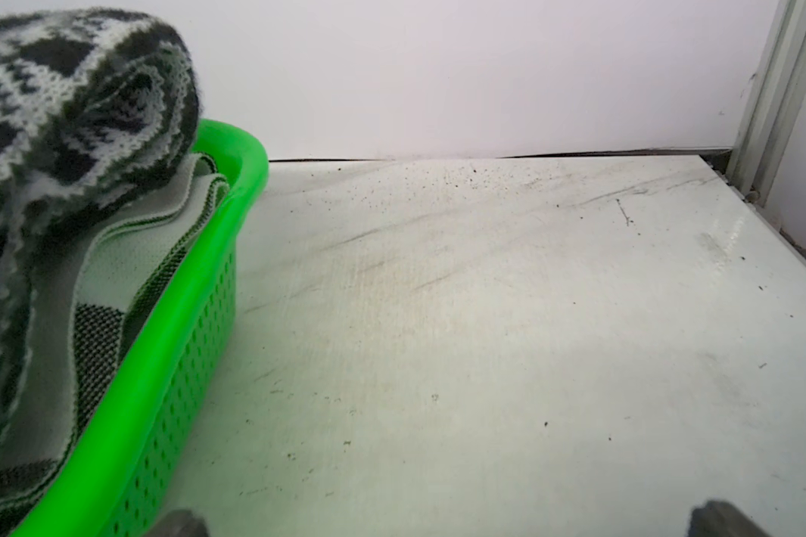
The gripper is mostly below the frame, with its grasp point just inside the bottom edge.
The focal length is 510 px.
Determine if the green basket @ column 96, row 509 is positioned left of the end effector.
yes
The green basket — how far ahead of the fingertips along the approach axis? Give it in centimeters.
2.0
